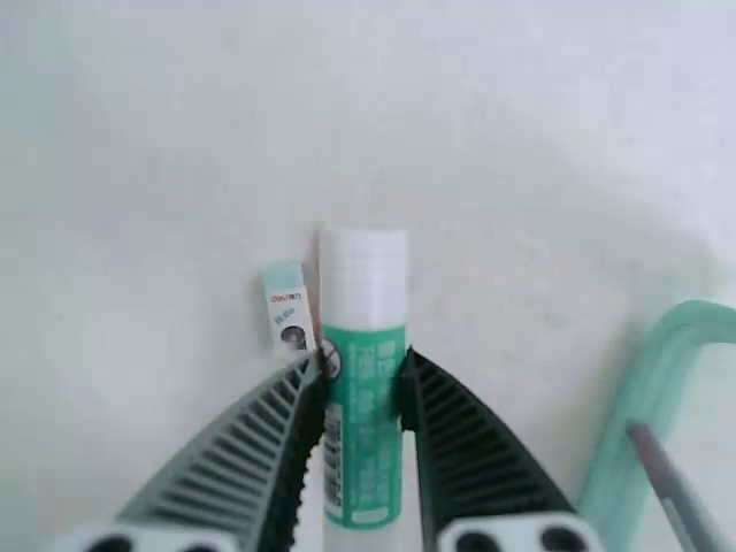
Which is farther from the spot the photo was taken from, the green-and-white glue stick or the small eraser? Answer in a sentence.
Of the green-and-white glue stick and the small eraser, the more remote from the camera is the small eraser.
how big is the small eraser lengthwise
Answer in a sentence.
Physically, the small eraser is about 37 mm in length.
